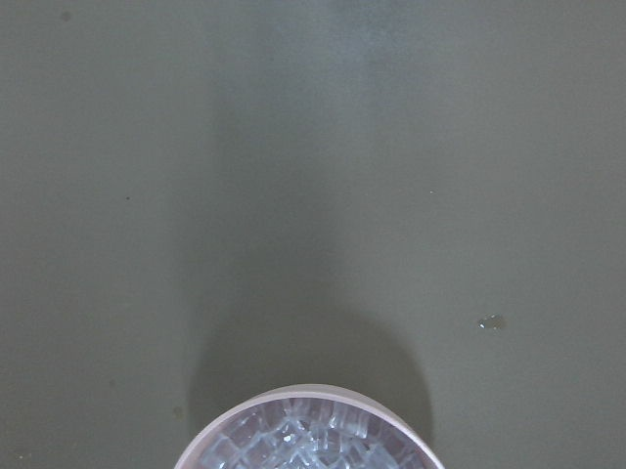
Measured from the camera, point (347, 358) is 0.377 m away.
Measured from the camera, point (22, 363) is 0.407 m away.
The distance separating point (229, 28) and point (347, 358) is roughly 0.298 m.
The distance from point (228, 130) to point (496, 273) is 0.253 m.
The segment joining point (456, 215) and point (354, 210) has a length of 0.083 m.
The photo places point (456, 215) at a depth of 0.368 m.
